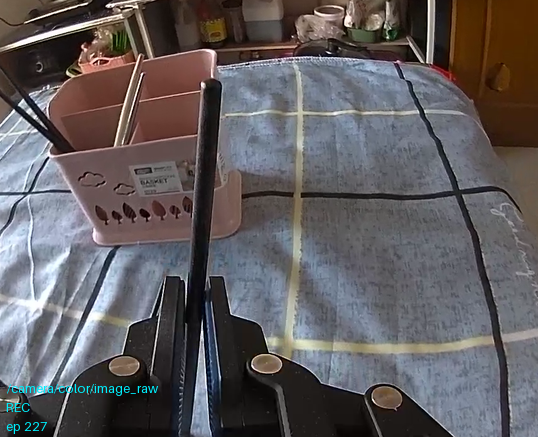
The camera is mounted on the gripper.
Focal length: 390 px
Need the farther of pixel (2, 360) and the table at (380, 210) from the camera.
table at (380, 210)
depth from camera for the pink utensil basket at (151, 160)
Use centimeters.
28.8
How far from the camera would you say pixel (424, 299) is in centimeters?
28.2
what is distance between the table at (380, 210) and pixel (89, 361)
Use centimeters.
28.1
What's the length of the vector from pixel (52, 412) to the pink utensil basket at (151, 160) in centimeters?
24.5
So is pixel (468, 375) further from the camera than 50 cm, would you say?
nope
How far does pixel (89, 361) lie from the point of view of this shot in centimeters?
26.2
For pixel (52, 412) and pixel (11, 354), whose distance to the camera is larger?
pixel (11, 354)
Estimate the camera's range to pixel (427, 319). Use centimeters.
27.0
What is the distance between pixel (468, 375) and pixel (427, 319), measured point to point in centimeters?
5.7
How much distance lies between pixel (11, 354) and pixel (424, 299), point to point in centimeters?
34.4
